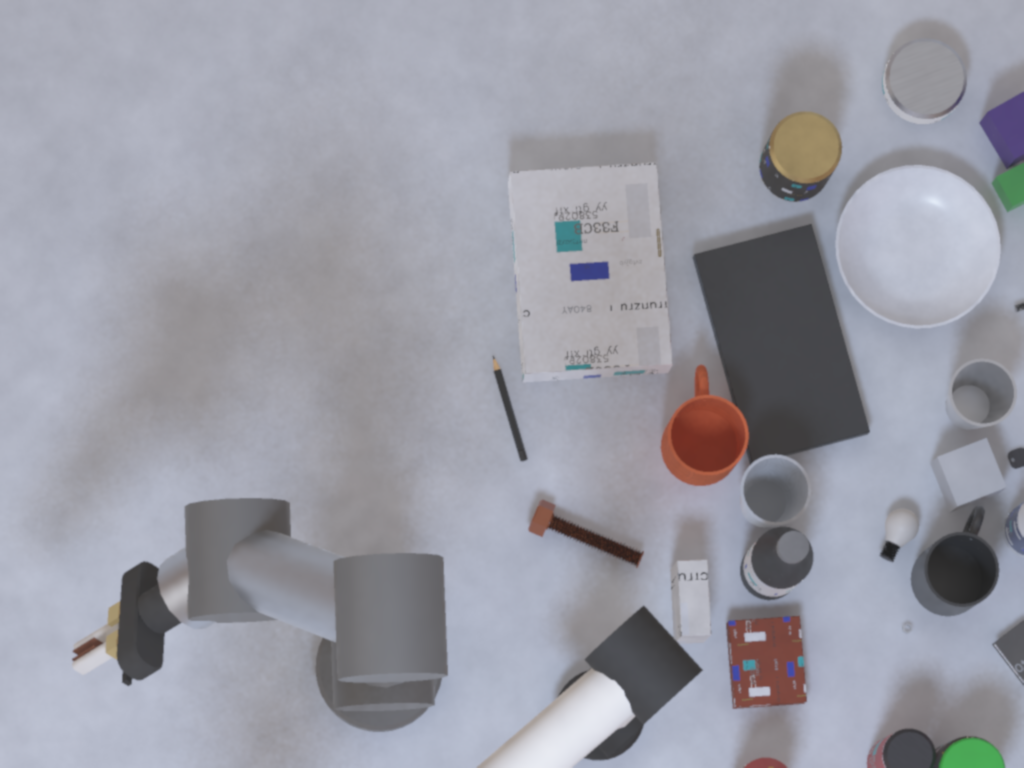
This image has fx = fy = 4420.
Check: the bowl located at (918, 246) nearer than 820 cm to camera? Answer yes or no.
yes
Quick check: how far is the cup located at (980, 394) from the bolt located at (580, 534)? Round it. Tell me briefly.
44 cm or so.
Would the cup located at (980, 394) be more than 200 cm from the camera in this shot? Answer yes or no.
yes
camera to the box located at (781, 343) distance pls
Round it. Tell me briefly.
Somewhere near 452 cm.
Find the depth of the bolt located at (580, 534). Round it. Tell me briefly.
Roughly 448 cm from the viewpoint.
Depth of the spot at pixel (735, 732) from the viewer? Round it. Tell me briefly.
The depth is 448 cm.
